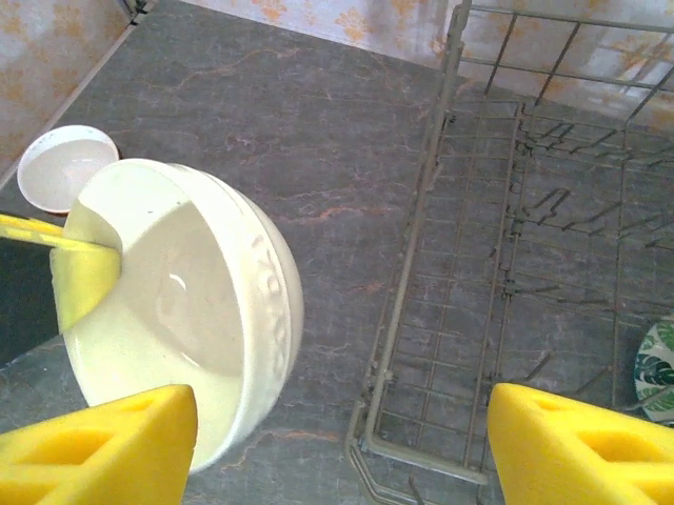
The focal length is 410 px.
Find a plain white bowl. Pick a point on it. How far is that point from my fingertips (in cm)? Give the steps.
Where the fingertips would meet: pixel (342, 403), depth ≈ 9.3 cm
Plain white bowl: pixel (61, 160), depth ≈ 52.8 cm
Forward = object depth − fingertip depth = 52.8 − 9.3 = 43.5 cm
Right of the fingertips ≈ -36.3 cm
Down from the fingertips ≈ -15.0 cm
Straight-line distance = √(forward² + right² + down²) = √(43.5² + (-36.3)² + (-15.0)²) = 58.6 cm
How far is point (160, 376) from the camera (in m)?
0.187
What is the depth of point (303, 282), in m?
0.492
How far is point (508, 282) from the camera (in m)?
0.471
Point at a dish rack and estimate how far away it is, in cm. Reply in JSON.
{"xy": [532, 278], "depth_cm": 47.2}
